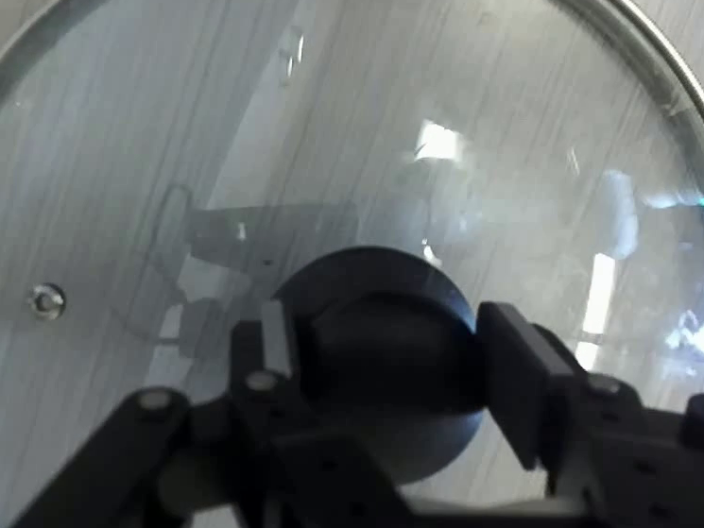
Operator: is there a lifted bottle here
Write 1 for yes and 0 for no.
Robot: 0
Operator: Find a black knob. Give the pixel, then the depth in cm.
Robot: (372,273), 17.0 centimeters
